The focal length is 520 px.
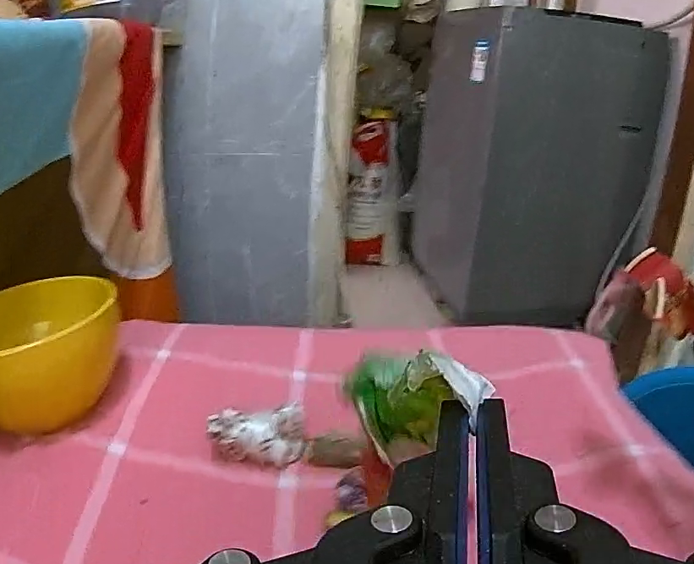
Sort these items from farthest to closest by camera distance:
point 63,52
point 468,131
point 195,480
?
point 468,131
point 63,52
point 195,480

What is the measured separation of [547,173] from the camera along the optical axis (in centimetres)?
115.1

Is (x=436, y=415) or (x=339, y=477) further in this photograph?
(x=339, y=477)

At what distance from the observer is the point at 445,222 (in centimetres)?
138.8

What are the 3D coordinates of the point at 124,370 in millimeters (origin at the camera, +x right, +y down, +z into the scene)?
(-166, 63, 353)

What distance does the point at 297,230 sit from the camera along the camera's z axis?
785 mm

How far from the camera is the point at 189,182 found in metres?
0.73

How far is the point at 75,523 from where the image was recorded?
225 mm

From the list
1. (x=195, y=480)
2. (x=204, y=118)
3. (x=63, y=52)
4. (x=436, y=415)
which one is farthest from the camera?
(x=204, y=118)

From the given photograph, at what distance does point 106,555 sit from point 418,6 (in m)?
1.83

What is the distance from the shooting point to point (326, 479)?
0.932 ft

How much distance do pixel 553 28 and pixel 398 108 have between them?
2.416ft

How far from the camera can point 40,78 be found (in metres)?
0.30

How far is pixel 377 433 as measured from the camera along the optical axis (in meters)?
0.14

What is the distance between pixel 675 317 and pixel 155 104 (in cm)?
55.1

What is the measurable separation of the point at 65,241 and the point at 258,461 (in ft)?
0.92

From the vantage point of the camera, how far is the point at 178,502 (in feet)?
0.84

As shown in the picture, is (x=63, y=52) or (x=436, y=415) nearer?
(x=436, y=415)

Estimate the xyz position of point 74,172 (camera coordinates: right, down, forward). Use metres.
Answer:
(-0.251, -0.095, 0.416)

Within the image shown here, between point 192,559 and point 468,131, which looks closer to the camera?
point 192,559

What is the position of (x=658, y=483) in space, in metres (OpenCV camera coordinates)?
(0.174, 0.120, 0.245)

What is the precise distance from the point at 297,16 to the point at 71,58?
0.40m

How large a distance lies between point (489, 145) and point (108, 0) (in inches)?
34.31
